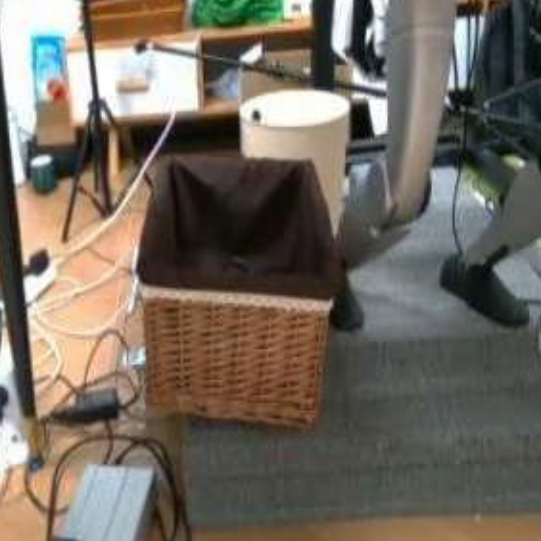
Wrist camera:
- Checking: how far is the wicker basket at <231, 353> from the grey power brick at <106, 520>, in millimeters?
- ~294 mm.
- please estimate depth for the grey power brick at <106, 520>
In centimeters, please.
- ~102.6 cm.
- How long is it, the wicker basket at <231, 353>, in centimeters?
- ~28.8 cm.
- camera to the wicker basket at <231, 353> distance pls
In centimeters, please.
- ~100.8 cm.
